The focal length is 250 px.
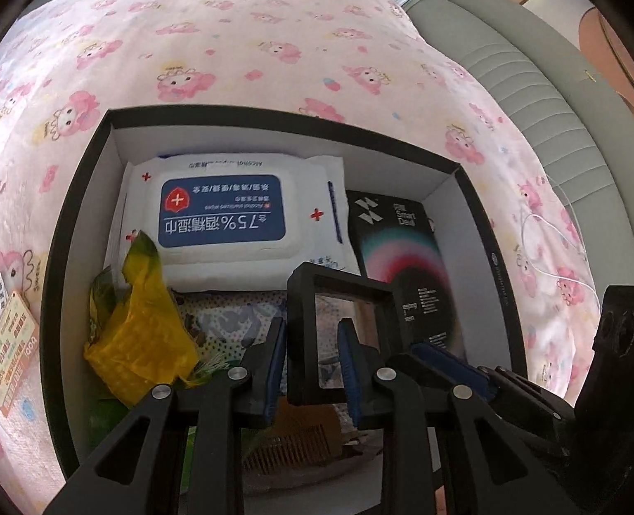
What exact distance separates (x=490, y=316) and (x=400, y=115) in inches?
11.74

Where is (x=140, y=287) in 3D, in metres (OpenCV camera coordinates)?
(-0.080, 0.013, 0.095)

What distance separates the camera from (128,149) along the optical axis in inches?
4.83

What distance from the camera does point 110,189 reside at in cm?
11.7

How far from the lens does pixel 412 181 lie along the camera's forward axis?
22.6 centimetres

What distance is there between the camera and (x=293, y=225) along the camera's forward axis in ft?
0.493

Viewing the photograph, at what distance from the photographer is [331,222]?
6.22 inches

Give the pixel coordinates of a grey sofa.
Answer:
[539,95]

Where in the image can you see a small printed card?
(7, 347)

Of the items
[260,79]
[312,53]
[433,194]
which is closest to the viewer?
[433,194]

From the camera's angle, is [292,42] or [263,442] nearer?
[263,442]

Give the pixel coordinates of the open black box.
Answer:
(81, 190)

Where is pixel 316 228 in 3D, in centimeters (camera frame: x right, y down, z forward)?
(0.0, -1.8, 15.4)

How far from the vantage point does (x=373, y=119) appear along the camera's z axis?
310mm

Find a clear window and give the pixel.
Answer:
(302, 322)

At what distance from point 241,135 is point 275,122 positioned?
0.078 ft

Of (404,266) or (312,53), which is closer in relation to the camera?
(404,266)

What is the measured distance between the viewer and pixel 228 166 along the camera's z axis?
147mm

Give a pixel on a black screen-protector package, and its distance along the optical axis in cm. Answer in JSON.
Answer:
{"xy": [407, 244], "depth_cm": 22.5}

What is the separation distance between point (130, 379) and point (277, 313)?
0.099 metres

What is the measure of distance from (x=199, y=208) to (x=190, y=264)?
33mm

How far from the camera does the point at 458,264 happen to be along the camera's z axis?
223 mm

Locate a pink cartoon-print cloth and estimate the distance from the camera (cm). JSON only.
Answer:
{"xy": [271, 54], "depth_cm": 30.9}
